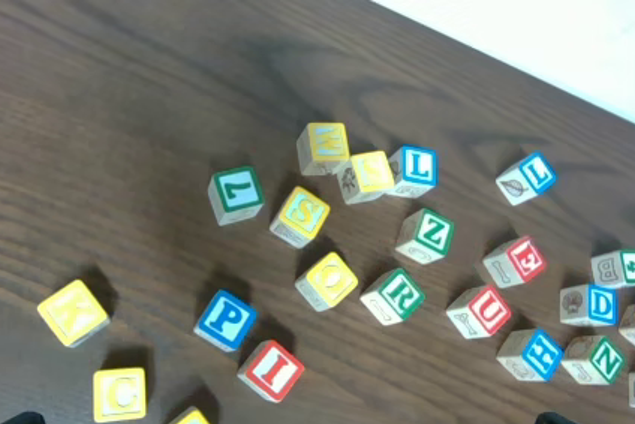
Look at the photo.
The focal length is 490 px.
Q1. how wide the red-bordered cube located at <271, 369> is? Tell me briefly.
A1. The red-bordered cube located at <271, 369> has a width of 3.4 cm.

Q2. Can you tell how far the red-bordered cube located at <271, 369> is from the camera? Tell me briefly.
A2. The depth of the red-bordered cube located at <271, 369> is 32.0 cm.

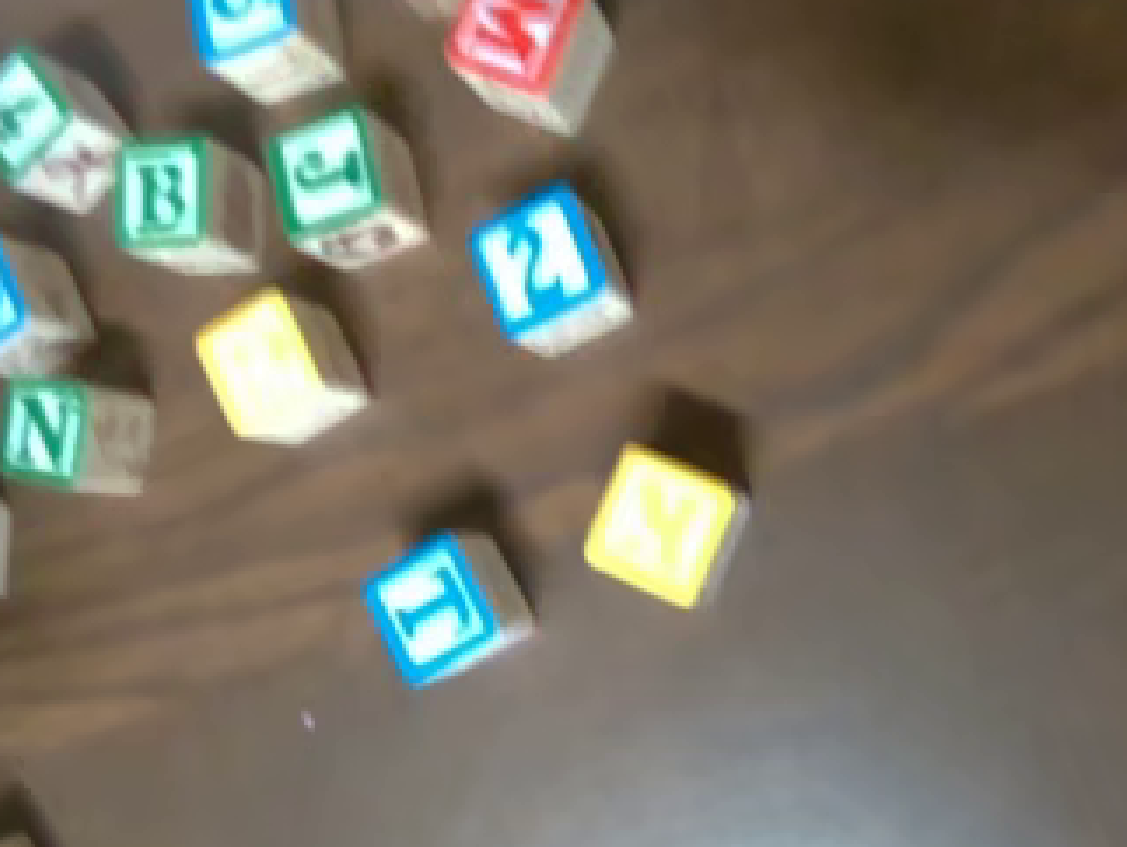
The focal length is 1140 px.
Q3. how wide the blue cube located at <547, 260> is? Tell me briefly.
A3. The blue cube located at <547, 260> has a width of 3.3 cm.

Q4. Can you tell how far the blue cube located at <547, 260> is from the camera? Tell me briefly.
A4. The depth of the blue cube located at <547, 260> is 28.7 cm.

